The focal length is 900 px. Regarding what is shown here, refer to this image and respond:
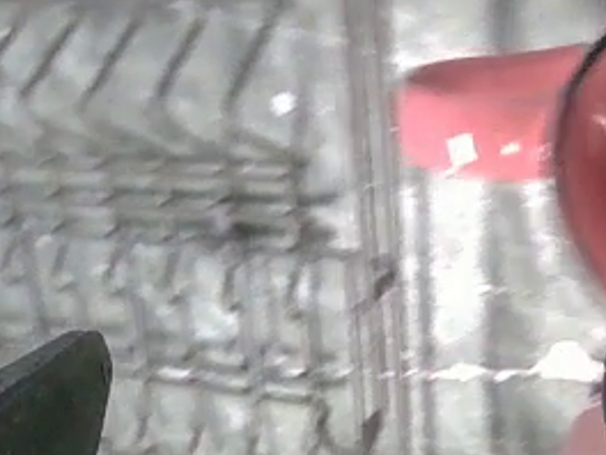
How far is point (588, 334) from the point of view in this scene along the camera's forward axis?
0.328 meters

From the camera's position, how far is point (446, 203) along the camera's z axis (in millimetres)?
332

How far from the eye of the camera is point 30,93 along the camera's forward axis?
0.391m

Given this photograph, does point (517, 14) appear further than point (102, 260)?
No

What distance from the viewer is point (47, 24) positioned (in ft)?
1.230

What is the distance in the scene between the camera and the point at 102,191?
15.56 inches

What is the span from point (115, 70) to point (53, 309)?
0.128m

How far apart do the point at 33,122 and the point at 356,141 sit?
0.491 ft

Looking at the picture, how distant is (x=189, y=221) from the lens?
38.2 centimetres

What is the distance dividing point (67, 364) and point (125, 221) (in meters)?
0.267

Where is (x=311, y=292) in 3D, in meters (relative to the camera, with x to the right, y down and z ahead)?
(0.004, 0.027, 0.371)

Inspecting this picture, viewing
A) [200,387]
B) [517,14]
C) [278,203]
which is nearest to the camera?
[517,14]

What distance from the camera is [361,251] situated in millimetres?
354

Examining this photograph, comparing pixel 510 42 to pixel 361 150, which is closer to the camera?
pixel 510 42

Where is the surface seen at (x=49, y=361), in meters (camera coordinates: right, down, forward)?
(-0.035, 0.019, 0.128)

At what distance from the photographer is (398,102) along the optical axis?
32.0 cm

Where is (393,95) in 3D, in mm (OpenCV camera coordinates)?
(33, -48, 325)

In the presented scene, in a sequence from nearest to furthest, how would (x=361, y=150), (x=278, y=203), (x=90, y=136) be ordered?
(x=361, y=150), (x=278, y=203), (x=90, y=136)

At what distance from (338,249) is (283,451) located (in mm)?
109

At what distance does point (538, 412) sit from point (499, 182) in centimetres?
9.6

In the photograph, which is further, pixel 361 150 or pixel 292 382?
pixel 292 382

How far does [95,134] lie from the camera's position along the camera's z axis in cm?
38.6

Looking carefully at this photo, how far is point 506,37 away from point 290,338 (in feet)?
0.517
